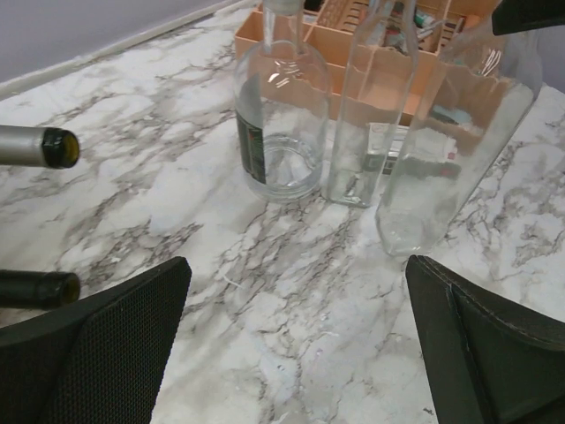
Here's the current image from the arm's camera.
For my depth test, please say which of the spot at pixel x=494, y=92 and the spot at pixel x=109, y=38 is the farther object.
The spot at pixel x=109, y=38
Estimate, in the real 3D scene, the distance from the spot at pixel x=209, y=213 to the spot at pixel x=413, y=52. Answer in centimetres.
Approximately 26.3 centimeters
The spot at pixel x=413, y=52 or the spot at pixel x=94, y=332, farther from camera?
The spot at pixel x=413, y=52
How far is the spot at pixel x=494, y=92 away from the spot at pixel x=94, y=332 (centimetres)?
Approximately 23.0 centimeters
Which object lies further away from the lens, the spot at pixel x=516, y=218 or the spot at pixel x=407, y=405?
The spot at pixel x=516, y=218
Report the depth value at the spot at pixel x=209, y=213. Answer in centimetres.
Approximately 43.1 centimeters
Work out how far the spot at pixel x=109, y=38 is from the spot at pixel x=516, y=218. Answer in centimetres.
Approximately 62.9 centimeters
